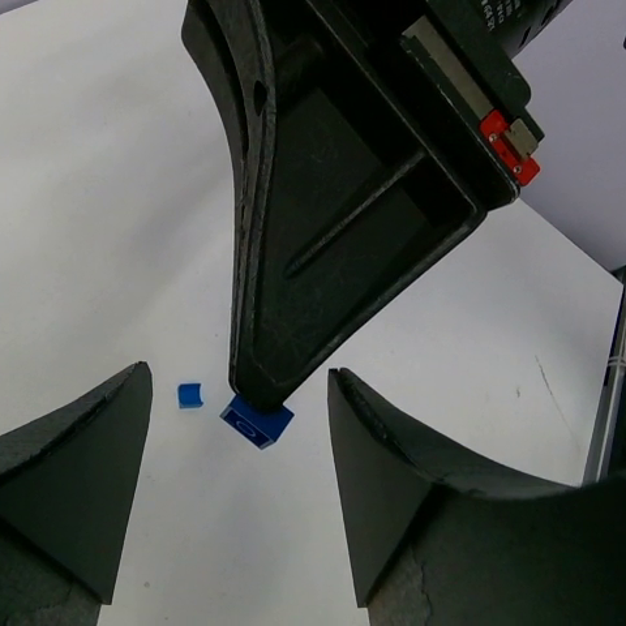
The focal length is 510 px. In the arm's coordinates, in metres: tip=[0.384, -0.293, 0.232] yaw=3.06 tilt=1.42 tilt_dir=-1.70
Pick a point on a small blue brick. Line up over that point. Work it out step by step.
Small blue brick: pixel (257, 424)
Going straight down, the gripper lands at: (237, 376)
Offset right in the image ≈ 0.003 m
Offset up in the image ≈ -0.017 m
Image right, in the arm's axes = (cos(yaw), sin(yaw)) = (cos(3.06), sin(3.06)) = (-0.997, 0.082)
Image up, in the arm's axes = (-sin(yaw), cos(yaw)) = (-0.082, -0.997)
Move = offset right · image right + offset up · image up = 0.003 · (-0.997, 0.082) + (-0.017) · (-0.082, -0.997) = (-0.002, 0.017) m
New position = tip + move = (0.384, -0.293) + (-0.002, 0.017) = (0.382, -0.276) m
Length of the move = √((-0.002)² + 0.017²) = 0.017 m
Already lined up (within 0.02 m)? 0.017 < 0.02, so yes
